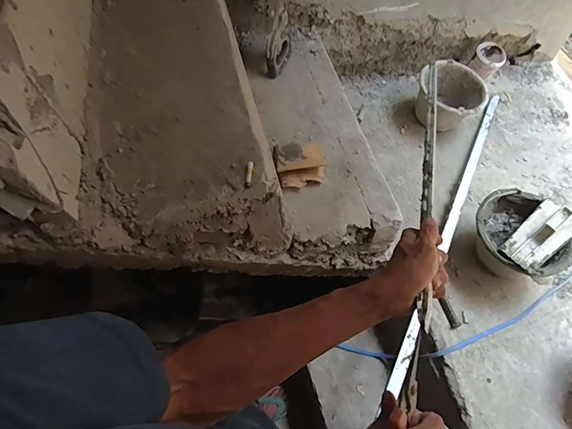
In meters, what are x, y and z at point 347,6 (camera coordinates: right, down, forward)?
(0.199, -0.665, 1.176)

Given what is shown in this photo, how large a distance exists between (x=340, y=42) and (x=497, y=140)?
0.681 m

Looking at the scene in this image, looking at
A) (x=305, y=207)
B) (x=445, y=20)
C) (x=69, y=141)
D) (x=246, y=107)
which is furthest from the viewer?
(x=445, y=20)

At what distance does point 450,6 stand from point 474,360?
1135mm

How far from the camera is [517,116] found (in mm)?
1383

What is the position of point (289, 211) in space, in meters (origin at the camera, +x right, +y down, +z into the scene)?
(0.011, -0.007, 0.866)

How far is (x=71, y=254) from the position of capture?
592mm

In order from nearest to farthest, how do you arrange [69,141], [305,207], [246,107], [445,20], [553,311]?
[69,141] < [246,107] < [305,207] < [553,311] < [445,20]

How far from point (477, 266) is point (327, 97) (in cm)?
67.6

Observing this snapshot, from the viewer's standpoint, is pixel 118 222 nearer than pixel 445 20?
Yes

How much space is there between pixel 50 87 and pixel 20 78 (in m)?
0.081

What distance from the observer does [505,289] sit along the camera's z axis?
1.046m

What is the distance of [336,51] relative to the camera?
52.39 inches

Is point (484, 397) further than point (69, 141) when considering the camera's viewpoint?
Yes

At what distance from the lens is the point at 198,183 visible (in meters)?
0.663

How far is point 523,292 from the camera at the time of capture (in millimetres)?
1039

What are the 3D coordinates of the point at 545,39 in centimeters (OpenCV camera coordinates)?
(106.0, -71.6, 144.0)

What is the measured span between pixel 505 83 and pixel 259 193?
1.351 m

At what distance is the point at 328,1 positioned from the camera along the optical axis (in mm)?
1151

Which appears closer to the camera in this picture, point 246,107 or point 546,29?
point 246,107

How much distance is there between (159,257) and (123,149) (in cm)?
20.8

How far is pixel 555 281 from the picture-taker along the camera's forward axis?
1046mm

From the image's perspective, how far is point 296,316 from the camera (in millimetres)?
384
